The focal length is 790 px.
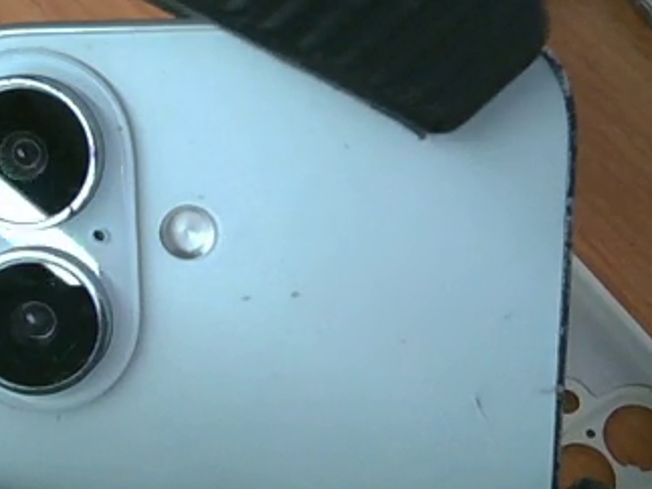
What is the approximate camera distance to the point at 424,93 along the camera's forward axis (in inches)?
3.07

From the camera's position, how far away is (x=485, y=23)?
0.253 feet

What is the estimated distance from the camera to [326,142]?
0.082 metres

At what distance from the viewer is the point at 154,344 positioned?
0.270 feet

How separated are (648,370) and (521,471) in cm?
13.6

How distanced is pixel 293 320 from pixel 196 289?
1.1cm

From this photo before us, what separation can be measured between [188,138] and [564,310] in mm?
44

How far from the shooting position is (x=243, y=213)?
3.22 inches

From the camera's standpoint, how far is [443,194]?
0.276 feet

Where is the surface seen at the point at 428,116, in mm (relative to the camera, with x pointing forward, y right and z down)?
(79, 10, -13)

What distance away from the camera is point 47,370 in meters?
0.079

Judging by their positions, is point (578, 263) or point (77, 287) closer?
point (77, 287)

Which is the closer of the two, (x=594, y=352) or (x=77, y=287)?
(x=77, y=287)

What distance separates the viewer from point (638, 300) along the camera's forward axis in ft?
0.722

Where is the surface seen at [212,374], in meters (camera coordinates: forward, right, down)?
(0.083, -0.012, 0.014)

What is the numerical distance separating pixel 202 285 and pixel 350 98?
25mm

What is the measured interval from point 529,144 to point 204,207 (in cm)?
3.5

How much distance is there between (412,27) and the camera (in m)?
0.075

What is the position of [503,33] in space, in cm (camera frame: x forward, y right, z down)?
(7.8, 1.7, -2.0)
